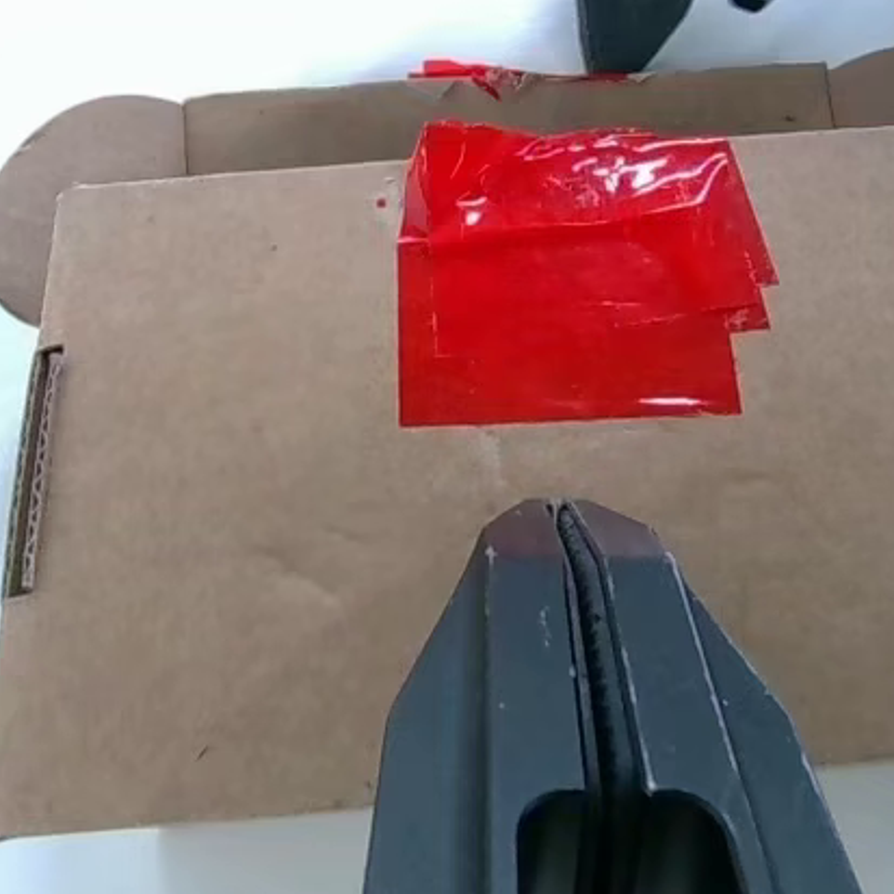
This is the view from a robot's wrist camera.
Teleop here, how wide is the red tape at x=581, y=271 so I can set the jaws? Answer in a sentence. It's about 5.3 centimetres across.
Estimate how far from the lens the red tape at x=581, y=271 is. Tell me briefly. Roughly 12.0 centimetres from the viewpoint.
